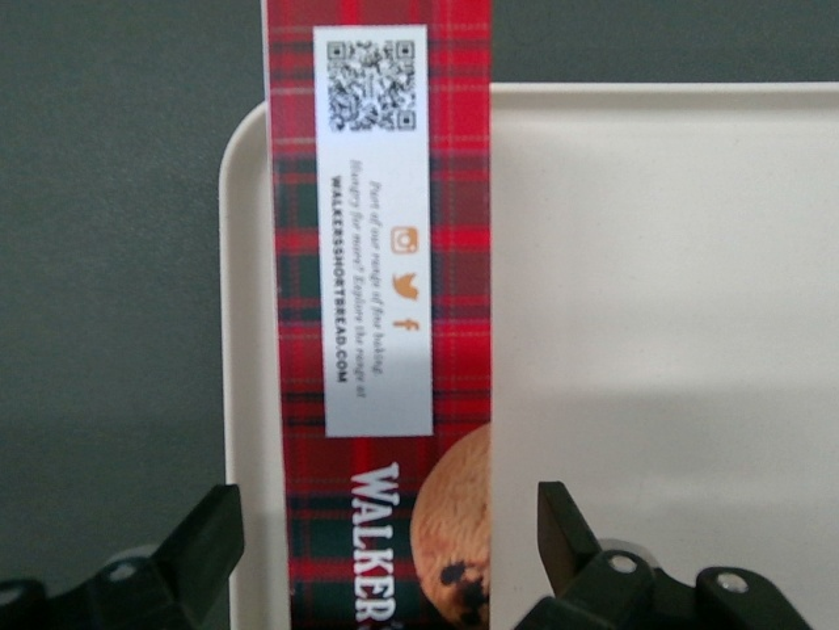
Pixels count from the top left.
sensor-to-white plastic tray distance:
18.0 cm
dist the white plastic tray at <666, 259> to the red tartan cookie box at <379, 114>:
12.1 cm
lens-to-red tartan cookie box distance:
10.9 cm
